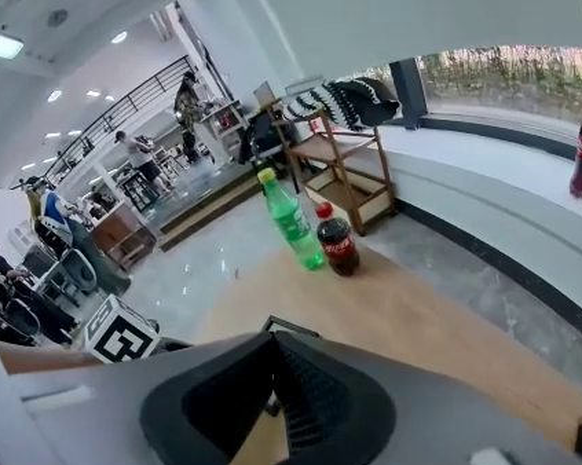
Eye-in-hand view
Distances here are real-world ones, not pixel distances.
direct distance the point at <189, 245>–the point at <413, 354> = 235.6 centimeters
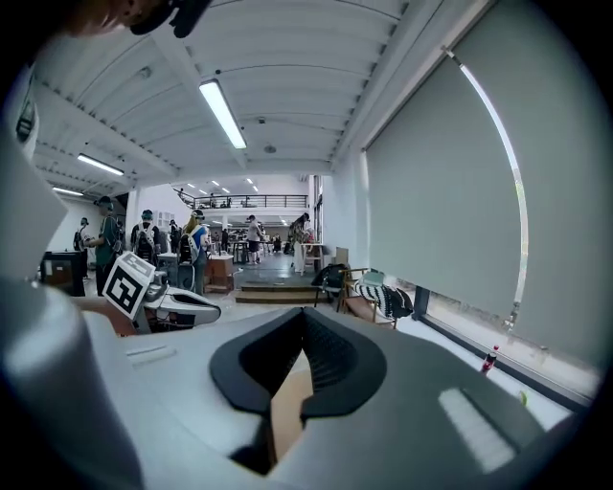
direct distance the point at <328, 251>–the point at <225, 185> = 391.4 centimeters
